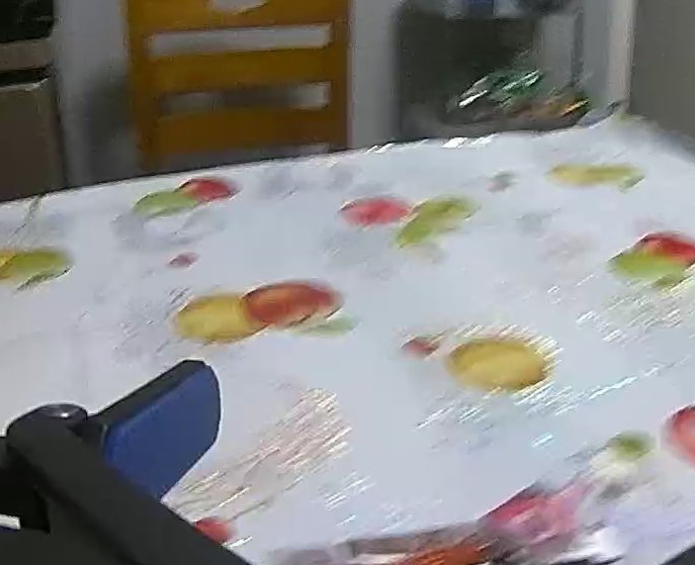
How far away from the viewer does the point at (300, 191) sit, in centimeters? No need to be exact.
64 centimeters.
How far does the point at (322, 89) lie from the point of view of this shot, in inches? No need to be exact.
57 inches.
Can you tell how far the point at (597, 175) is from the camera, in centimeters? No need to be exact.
66 centimeters.
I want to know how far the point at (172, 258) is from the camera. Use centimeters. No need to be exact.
53 centimeters.
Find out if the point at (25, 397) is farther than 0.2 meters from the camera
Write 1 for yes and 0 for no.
1
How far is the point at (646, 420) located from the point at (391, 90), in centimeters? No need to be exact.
134 centimeters.
